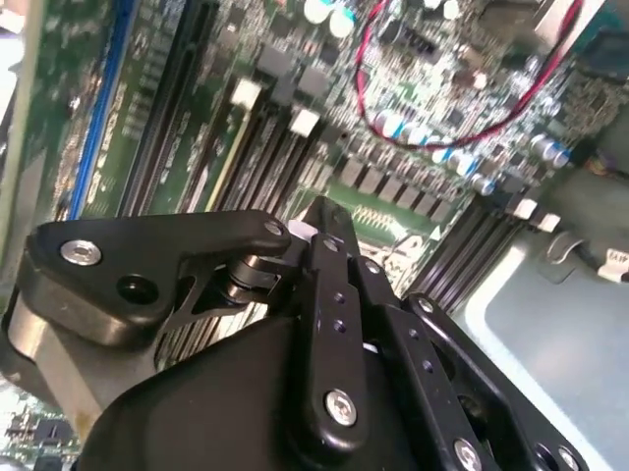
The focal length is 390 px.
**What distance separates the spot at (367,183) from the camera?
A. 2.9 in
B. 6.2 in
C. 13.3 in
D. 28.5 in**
B

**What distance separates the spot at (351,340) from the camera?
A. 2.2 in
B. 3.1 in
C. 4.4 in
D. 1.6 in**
B

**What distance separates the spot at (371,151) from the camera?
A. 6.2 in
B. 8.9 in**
A

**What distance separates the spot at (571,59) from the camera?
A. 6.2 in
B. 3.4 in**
A

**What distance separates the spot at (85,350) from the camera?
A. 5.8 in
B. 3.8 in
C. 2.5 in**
C

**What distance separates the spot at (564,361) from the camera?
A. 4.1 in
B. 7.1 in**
B

